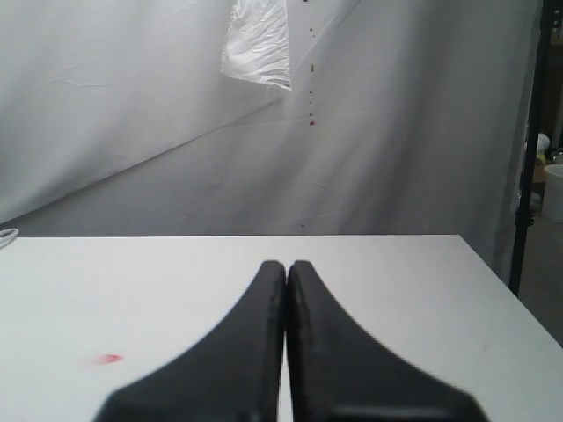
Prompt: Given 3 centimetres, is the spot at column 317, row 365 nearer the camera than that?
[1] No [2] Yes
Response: [1] No

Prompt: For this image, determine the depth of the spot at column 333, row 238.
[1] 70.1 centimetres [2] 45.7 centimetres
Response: [1] 70.1 centimetres

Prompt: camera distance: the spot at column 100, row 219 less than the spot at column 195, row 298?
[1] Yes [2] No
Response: [2] No

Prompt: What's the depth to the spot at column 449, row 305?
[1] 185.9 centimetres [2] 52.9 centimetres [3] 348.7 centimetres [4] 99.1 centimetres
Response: [2] 52.9 centimetres

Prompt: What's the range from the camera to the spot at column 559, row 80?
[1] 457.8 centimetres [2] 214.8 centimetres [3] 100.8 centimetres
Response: [3] 100.8 centimetres

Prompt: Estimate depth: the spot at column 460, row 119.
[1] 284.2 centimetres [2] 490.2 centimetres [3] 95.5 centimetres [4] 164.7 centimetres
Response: [3] 95.5 centimetres

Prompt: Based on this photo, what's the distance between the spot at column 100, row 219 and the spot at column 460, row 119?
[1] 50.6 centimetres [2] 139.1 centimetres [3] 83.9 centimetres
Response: [3] 83.9 centimetres

